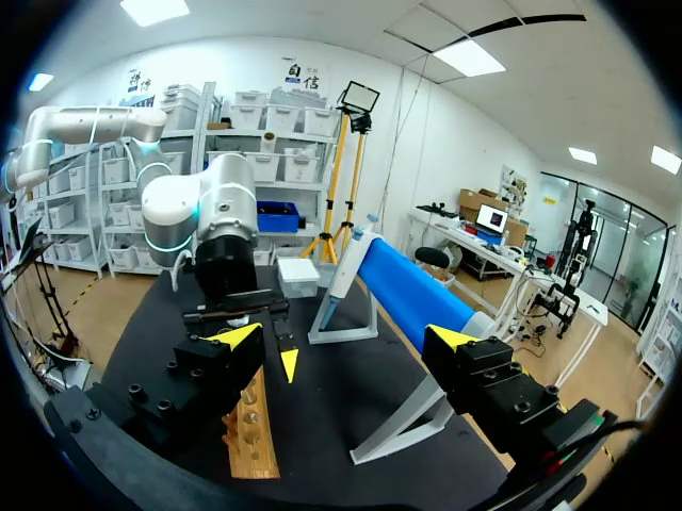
- Measure the straight-line distance from the spot at (160, 312) to the pipette at (342, 279).
- Around 19.4 in.
- Would you say the pipette at (342, 279) or the blue stand at (415, 293) is farther from the camera?
- The pipette.
- What's the camera's distance to the spot at (269, 204)?
- Around 87.7 in.
- What is the depth value of the spot at (160, 312)?
- Around 16.5 in.
- How far is the spot at (191, 297) from me, looking through this camera?
- Around 20.2 in.
